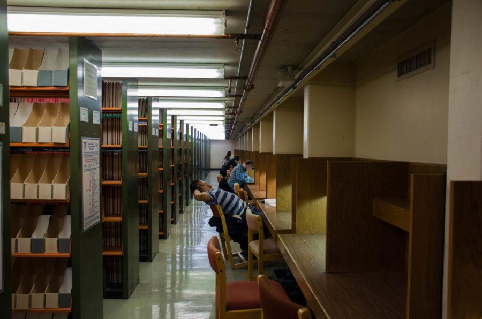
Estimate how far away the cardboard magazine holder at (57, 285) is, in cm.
282.8
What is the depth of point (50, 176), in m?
2.801
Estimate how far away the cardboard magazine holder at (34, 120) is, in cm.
277.0
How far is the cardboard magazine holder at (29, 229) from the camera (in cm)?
281.2
